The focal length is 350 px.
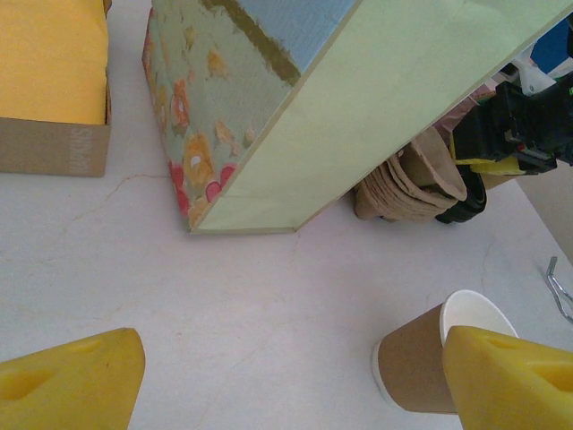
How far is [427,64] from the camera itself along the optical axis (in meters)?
0.191

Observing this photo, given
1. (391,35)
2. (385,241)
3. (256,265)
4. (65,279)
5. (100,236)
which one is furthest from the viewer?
(385,241)

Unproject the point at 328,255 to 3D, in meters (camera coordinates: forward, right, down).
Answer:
(0.343, 0.040, 0.040)

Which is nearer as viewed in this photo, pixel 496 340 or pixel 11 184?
pixel 496 340

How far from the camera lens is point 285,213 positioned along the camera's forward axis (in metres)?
0.294

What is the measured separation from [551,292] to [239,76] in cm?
56.7

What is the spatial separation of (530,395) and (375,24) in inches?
6.25

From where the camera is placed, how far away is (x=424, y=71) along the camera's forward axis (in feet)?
0.638

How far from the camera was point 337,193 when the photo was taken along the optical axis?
29.0 cm

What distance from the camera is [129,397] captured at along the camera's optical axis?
0.088 metres

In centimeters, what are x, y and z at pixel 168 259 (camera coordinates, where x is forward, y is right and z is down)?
(26.3, -8.9, 3.4)

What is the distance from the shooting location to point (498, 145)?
347 millimetres

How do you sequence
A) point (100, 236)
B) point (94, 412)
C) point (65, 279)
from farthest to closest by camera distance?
point (100, 236)
point (65, 279)
point (94, 412)

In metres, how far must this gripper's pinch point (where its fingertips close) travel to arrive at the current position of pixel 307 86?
0.134

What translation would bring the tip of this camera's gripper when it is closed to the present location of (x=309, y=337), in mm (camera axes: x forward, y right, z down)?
(194, 17, 66)

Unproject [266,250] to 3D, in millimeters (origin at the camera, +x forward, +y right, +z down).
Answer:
(311, -18, 32)

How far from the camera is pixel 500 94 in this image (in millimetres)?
338

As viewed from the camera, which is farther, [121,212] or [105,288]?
[121,212]

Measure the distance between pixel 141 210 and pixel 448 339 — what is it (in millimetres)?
241

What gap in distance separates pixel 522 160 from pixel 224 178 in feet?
1.058

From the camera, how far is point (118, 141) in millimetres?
293

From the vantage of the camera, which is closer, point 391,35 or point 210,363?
point 391,35

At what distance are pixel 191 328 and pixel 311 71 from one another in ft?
0.607

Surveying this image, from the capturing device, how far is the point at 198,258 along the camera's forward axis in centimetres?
27.5

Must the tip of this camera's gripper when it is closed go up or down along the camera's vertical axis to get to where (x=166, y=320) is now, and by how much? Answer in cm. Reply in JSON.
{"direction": "down", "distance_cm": 3.8}

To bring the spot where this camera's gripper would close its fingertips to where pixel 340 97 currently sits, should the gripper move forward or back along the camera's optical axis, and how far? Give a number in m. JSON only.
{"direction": "forward", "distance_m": 0.100}

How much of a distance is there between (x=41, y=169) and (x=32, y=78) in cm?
6.9
